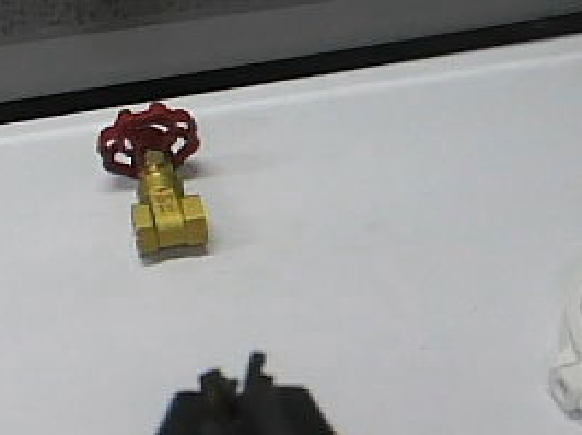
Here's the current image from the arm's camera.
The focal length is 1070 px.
[request] Looking at this photo, what's the depth of the valve at (160, 186)? Measure in cm. Answer in a sentence.
[reply] The range from the camera to the valve at (160, 186) is 51.7 cm.
[request] Judging by depth only, is the spot at (272, 189) nearer to the viewer than the spot at (239, 368)?
[reply] no
[request] distance from camera to the spot at (20, 31)? Measure in cm. Answer in a sentence.
[reply] The z-distance from the camera to the spot at (20, 31) is 56.5 cm.
[request] Compute the depth of the spot at (156, 252) in camera coordinates. Measure in cm. Answer in a sentence.
[reply] From the lens, the spot at (156, 252) is about 51.8 cm away.
[request] Tell me the distance from the viewpoint to the spot at (335, 106). Measure in cm. Answer in a sentence.
[reply] In this image, the depth of the spot at (335, 106) is roughly 61.1 cm.
